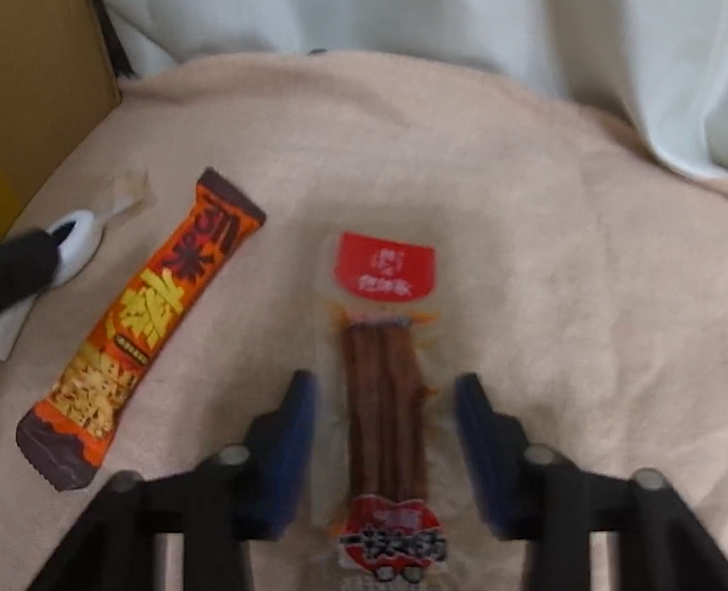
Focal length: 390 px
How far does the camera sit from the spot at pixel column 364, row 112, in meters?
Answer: 0.210 meters
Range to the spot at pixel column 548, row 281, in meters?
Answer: 0.144 meters
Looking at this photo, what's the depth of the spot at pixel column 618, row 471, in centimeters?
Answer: 10.0 centimeters
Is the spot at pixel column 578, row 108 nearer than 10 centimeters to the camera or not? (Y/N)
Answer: N
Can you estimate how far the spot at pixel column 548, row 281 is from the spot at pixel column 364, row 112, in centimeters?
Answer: 14.3 centimeters
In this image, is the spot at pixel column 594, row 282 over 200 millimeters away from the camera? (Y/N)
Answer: N
